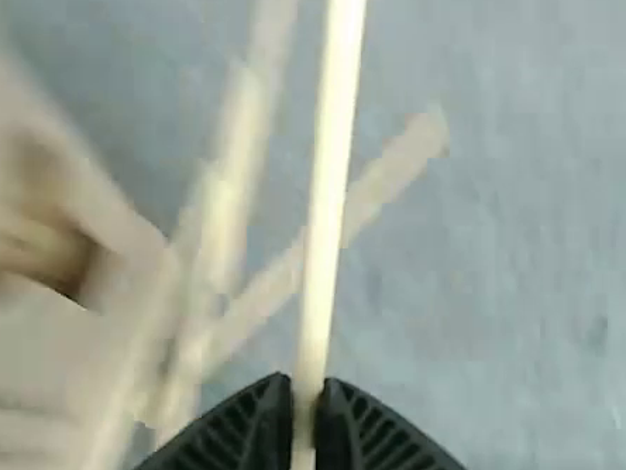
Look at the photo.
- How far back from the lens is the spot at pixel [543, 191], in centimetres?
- 29.3cm.
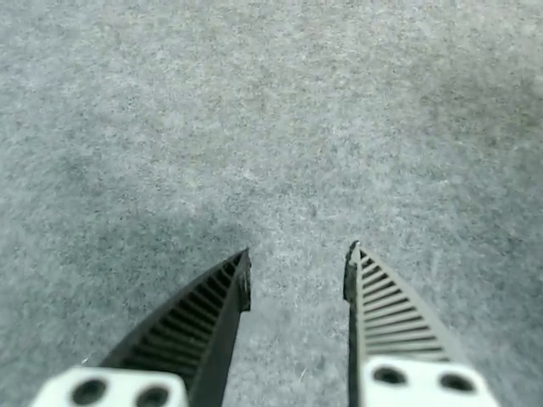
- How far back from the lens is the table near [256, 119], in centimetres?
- 24.3cm.
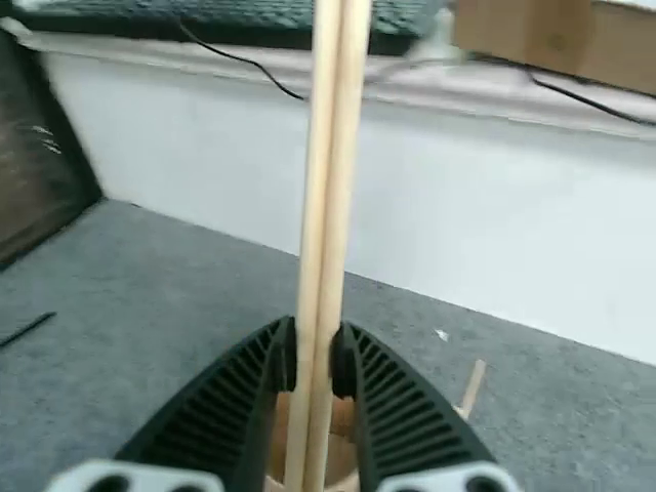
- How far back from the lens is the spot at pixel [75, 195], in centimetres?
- 72.3cm.
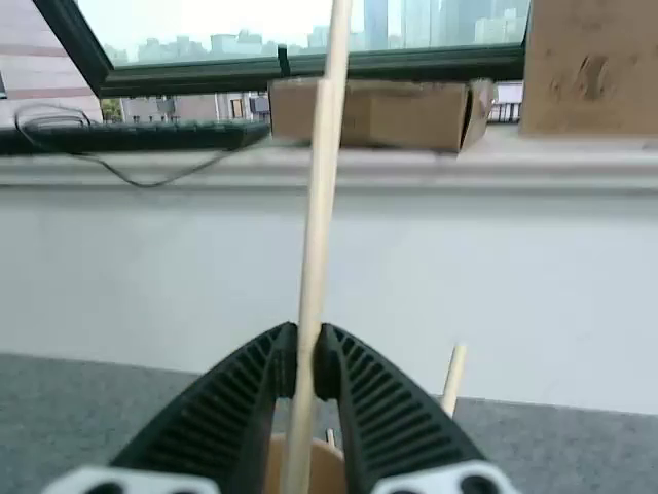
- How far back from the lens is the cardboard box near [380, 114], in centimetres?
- 38.3cm.
